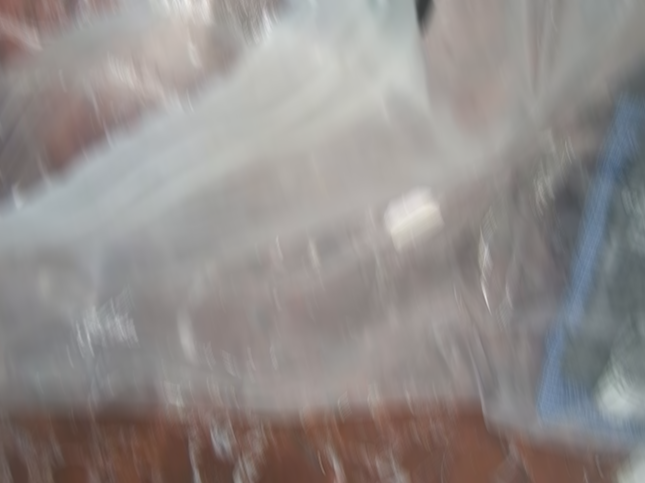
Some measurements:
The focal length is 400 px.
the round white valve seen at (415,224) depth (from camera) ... 0.339m
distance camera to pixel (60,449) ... 0.407m
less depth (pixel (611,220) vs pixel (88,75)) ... Pixel (611,220)
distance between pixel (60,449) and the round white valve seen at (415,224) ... 0.371m
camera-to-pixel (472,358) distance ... 0.358m
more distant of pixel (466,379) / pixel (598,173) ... Pixel (466,379)
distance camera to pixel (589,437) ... 0.322m
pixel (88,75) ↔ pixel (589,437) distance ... 0.510m
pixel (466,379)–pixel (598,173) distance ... 0.214m
